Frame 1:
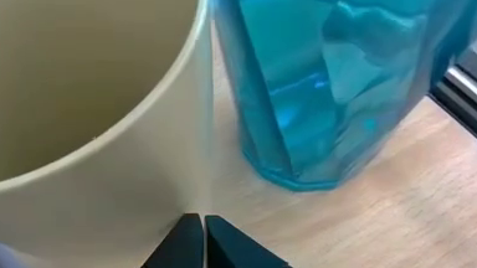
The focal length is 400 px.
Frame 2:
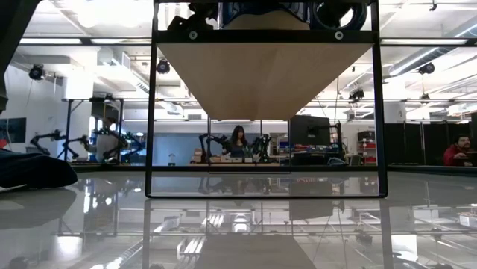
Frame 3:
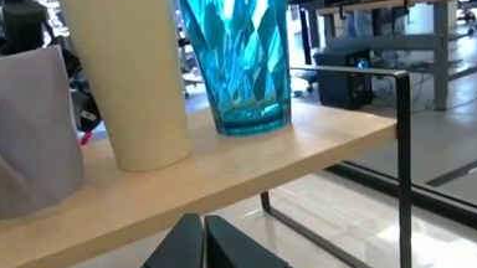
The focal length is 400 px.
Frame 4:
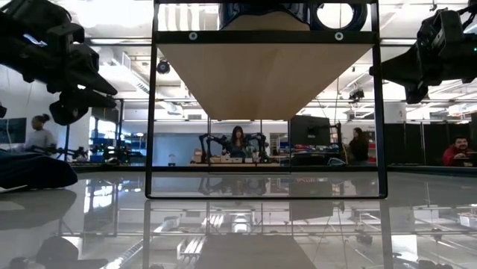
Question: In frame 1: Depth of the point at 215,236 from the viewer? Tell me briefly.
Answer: Approximately 9.0 cm.

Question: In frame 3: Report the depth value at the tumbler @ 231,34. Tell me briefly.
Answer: Looks like 29.6 cm.

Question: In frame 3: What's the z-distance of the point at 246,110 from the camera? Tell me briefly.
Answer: Looks like 31.6 cm.

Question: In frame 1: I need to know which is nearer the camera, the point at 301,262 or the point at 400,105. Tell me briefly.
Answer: Pretty sure it's the point at 400,105.

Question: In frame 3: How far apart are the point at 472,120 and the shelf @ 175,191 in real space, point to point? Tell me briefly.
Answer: Close to 329.4 cm.

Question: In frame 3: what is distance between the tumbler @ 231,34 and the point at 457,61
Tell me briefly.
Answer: About 400.0 cm.

